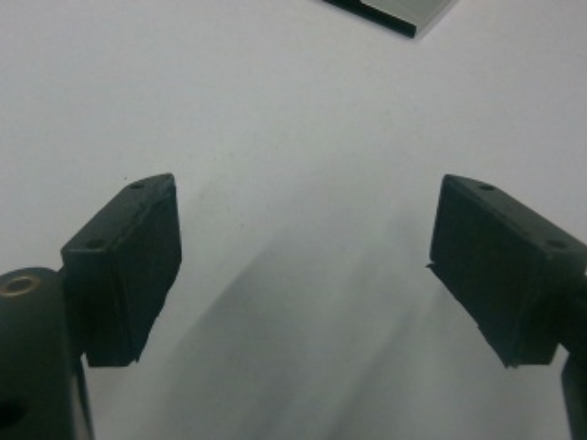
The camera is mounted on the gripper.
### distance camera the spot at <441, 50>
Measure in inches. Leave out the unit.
6.4

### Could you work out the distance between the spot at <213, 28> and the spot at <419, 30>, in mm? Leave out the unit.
90

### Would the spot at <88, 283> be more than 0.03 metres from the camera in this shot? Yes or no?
yes

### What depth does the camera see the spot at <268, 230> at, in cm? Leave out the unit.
12.7

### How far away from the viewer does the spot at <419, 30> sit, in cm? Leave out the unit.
17.1

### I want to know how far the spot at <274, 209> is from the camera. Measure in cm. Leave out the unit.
13.1

